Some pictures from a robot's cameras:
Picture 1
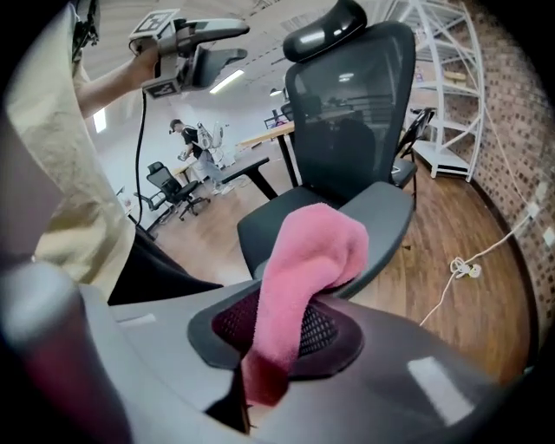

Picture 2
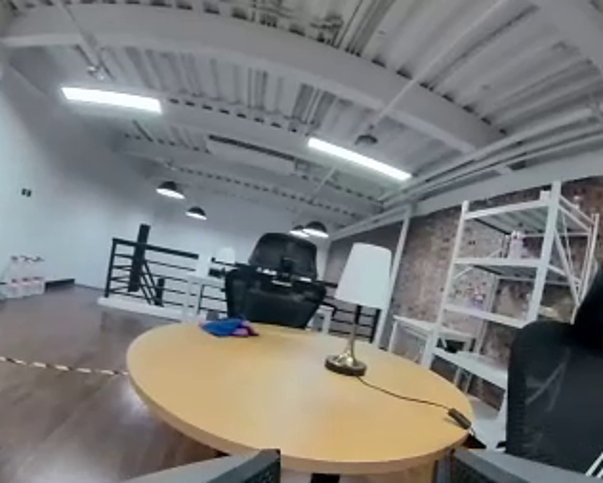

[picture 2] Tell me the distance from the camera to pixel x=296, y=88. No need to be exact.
approximately 317 centimeters
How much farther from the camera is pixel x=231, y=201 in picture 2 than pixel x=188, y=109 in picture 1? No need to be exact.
290 centimeters
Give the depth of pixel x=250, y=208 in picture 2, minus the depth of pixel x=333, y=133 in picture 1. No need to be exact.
520 centimeters
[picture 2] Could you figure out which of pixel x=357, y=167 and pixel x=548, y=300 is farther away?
pixel x=357, y=167
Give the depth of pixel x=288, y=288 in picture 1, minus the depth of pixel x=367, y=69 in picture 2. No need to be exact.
-232 centimeters
